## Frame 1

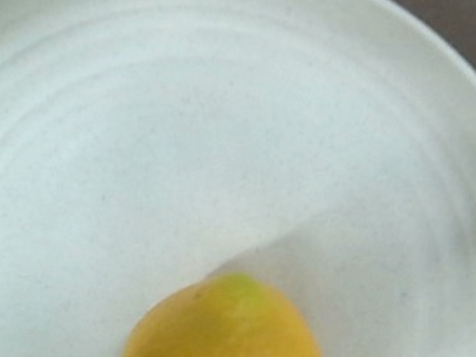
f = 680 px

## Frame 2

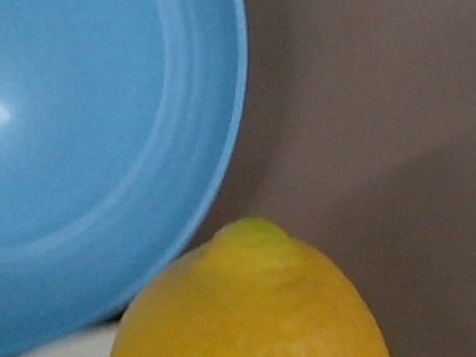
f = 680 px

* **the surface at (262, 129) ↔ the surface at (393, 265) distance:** 6.5 cm
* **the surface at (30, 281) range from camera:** 21.7 cm
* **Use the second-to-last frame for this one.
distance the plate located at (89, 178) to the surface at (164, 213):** 2.4 cm
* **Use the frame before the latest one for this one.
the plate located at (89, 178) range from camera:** 20.3 cm
